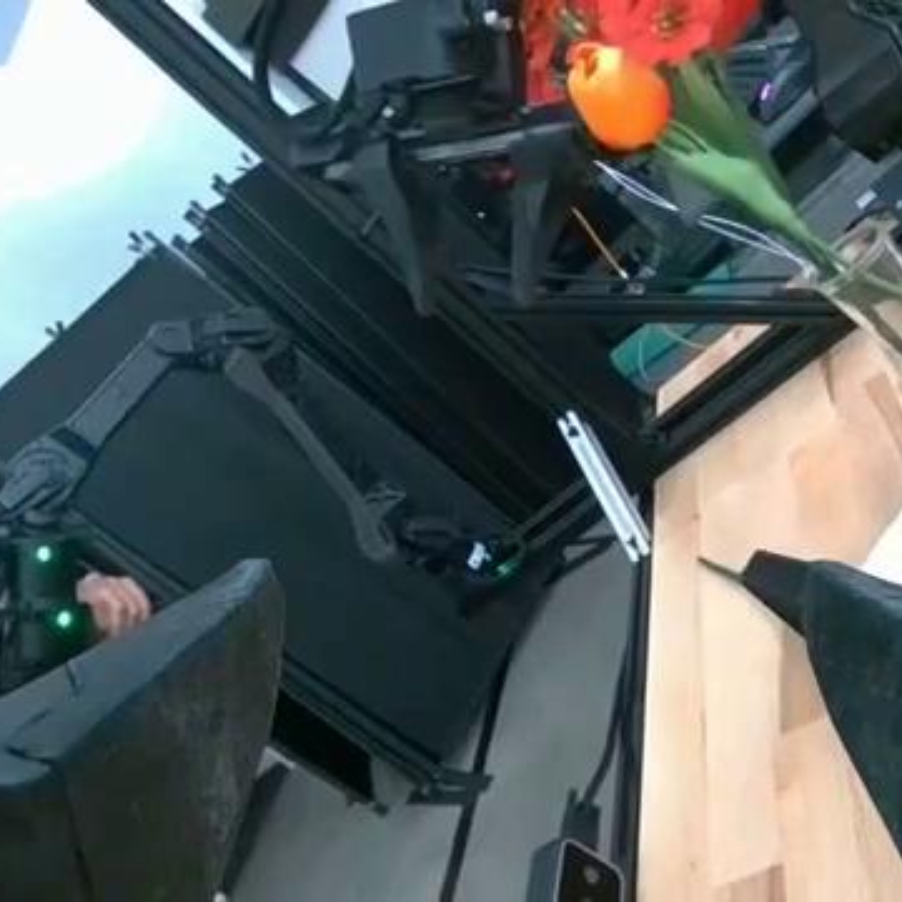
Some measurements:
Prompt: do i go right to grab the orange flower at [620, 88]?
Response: Yep

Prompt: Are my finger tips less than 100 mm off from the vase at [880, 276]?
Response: Nope

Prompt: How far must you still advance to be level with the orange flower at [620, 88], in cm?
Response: 27.1

